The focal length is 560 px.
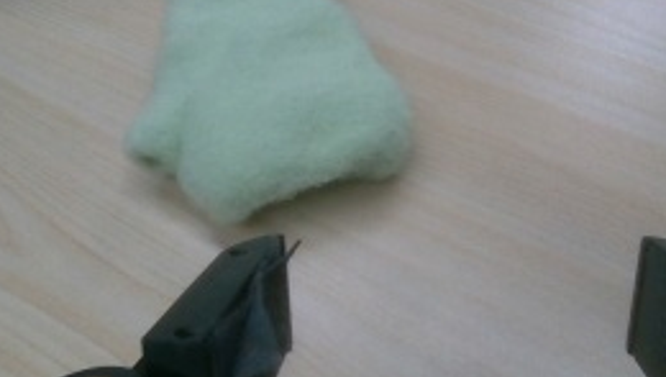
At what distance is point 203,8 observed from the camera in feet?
0.698

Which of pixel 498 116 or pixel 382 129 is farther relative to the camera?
pixel 498 116

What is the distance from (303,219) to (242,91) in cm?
4.3

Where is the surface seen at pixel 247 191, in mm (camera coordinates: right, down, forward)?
(-23, 1, 159)

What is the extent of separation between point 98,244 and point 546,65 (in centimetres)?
15.9

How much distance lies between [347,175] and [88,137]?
10.0 centimetres

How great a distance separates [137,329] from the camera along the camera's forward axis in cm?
15.7

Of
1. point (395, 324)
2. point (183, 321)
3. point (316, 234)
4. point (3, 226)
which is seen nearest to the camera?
point (183, 321)

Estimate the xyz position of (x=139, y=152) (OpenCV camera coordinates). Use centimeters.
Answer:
(-5.7, -1.0, 17.9)

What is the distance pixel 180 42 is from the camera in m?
0.202

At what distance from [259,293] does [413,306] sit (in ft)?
0.243

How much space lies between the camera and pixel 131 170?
194 mm

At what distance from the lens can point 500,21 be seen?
8.30 inches

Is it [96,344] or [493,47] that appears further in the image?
[493,47]

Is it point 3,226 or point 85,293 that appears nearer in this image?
point 85,293

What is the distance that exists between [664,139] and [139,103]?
0.590 feet

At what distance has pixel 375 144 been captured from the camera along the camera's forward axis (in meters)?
0.159

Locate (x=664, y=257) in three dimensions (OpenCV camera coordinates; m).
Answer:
(0.053, 0.011, 0.083)

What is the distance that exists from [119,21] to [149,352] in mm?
208

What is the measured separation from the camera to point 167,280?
0.165 metres

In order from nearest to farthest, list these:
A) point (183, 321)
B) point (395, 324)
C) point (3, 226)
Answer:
1. point (183, 321)
2. point (395, 324)
3. point (3, 226)

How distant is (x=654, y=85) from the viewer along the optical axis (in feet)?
0.590

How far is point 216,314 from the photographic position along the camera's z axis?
0.236 feet
